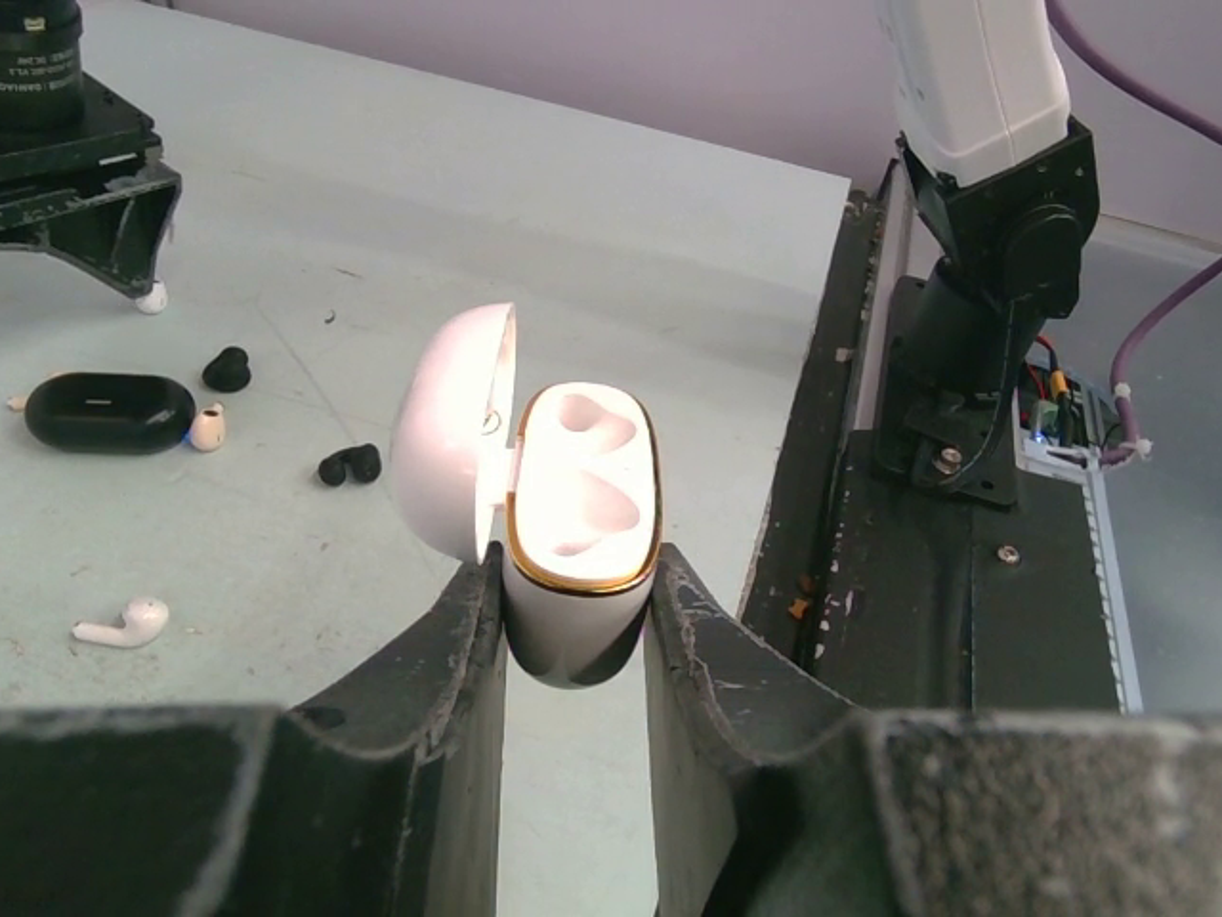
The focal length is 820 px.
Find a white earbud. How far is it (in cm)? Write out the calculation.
Position in the image: (140, 629)
Edge pixels: (91, 643), (166, 610)
Apparent size = √((166 - 91)² + (643 - 610)²) = 82 px
Actual size ≈ 2.8 cm
Distance from the camera = focal length · actual size / apparent size = 820 · 2.8 / 82 = 28.0 cm
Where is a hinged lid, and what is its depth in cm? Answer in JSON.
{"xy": [449, 434], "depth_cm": 11.2}
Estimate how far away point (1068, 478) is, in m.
0.416
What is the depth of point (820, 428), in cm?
44.3
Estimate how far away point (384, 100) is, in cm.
67.2
